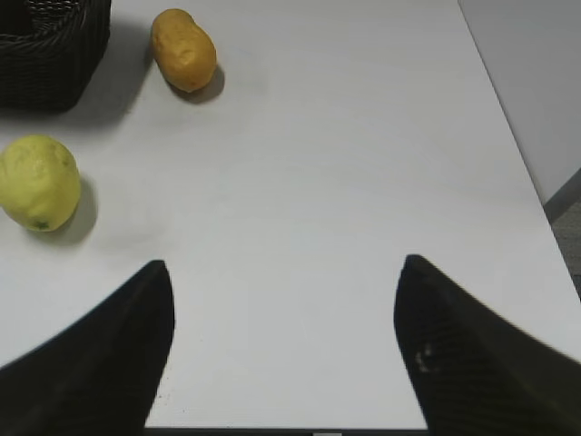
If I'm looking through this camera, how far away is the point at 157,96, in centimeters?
49.2 centimeters.
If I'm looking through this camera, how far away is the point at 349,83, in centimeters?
51.6 centimeters.
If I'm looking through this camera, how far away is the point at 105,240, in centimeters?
38.6 centimeters.
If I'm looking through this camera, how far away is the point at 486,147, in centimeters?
45.8 centimeters.
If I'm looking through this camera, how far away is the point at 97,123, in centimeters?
46.7 centimeters.
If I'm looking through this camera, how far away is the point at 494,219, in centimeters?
40.2 centimeters.
